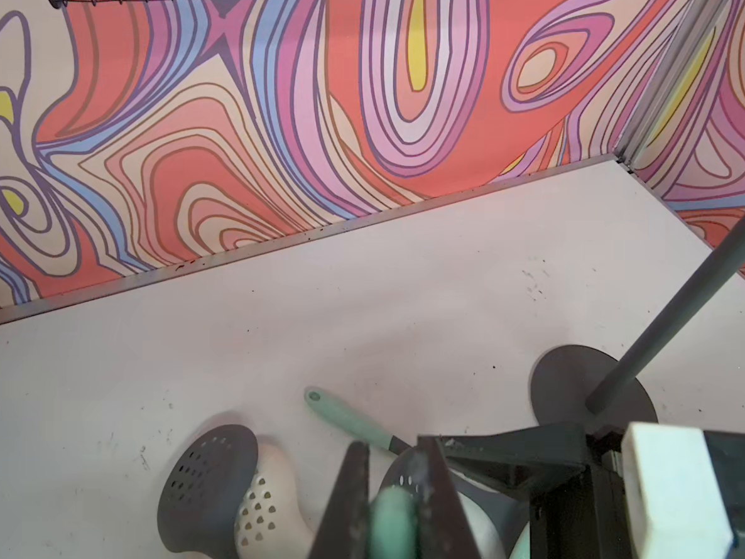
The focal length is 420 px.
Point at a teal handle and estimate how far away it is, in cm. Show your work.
Location: (327, 406)
Endpoints: (304, 391), (389, 446)
Apparent size = √((389 - 304)² + (446 - 391)²) = 101 px
True size ≈ 10.7 cm
Distance from the camera = focal length · true size / apparent size = 420 · 10.7 / 101 = 44.5 cm
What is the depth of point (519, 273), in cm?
60.1
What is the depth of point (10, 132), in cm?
41.6
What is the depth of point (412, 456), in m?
0.088
